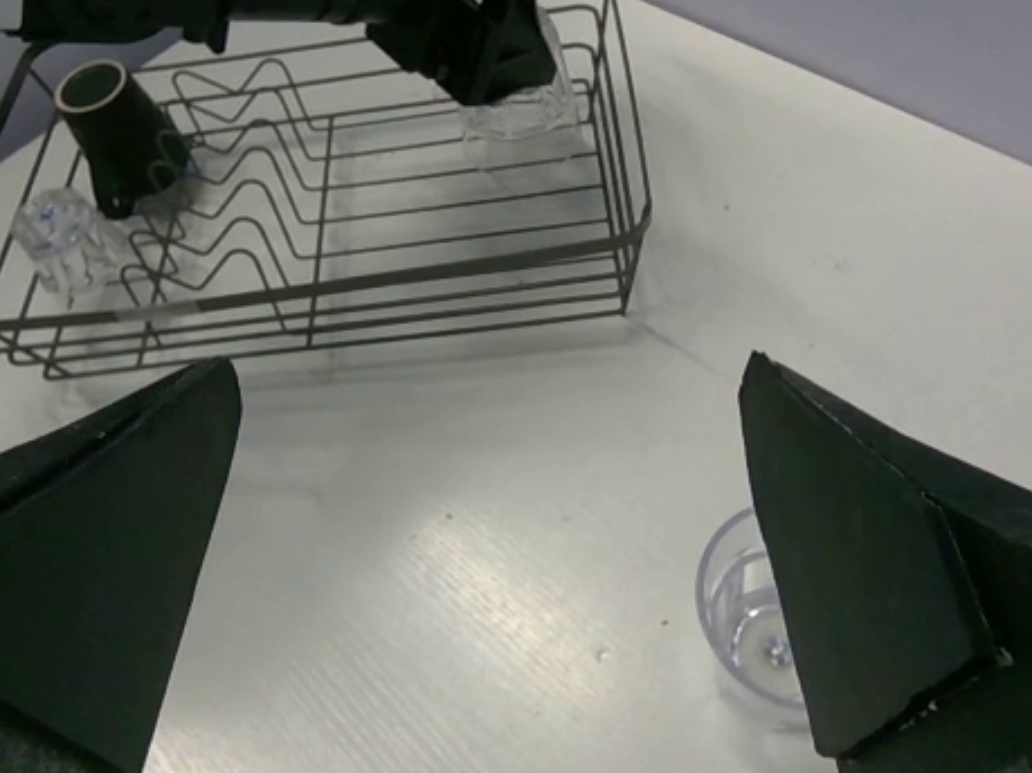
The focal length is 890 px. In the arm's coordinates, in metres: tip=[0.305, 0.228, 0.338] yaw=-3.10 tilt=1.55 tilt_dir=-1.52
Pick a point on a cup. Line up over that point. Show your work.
Cup: pixel (736, 594)
Spot straight below the gripper: (604, 754)
Gap right in the image ≈ 0.069 m
Gap up in the image ≈ 0.071 m
Image right, in the arm's axes = (cos(yaw), sin(yaw)) = (cos(-3.10), sin(-3.10)) = (-0.999, -0.042)
Image up, in the arm's axes = (-sin(yaw), cos(yaw)) = (0.042, -0.999)
Move = gap right × image right + gap up × image up = 0.069 × (-0.999, -0.042) + 0.071 × (0.042, -0.999) = (-0.066, -0.074) m
New position = tip + move = (0.305, 0.228) + (-0.066, -0.074) = (0.239, 0.154) m
Length of the move = √((-0.066)² + (-0.074)²) = 0.099 m
Lined up before the move (within 0.02 m)? 0.099 ≥ 0.02, so no
